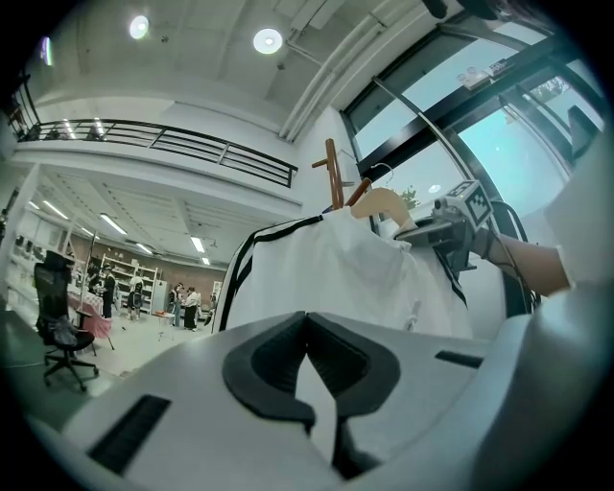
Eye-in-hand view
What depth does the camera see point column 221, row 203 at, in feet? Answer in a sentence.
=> Point column 221, row 203 appears at a camera distance of 6.1 feet.
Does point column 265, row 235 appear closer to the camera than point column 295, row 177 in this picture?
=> Yes
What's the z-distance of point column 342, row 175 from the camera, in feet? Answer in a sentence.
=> In camera coordinates, point column 342, row 175 has a depth of 5.1 feet.
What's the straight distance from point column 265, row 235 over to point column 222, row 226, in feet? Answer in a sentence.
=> The Euclidean distance from point column 265, row 235 to point column 222, row 226 measures 11.4 feet.
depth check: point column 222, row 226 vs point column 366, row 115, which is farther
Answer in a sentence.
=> Comparing point column 222, row 226 with point column 366, row 115, the object at greater depth is point column 222, row 226.
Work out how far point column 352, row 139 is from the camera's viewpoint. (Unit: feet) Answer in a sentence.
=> Relative to the camera, point column 352, row 139 sits at a depth of 6.5 feet.
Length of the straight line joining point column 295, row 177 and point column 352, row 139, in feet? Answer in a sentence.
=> Between point column 295, row 177 and point column 352, row 139, the distance is 4.4 feet.
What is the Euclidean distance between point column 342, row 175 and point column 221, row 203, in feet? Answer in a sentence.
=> A straight line from point column 342, row 175 to point column 221, row 203 would be 5.5 feet long.
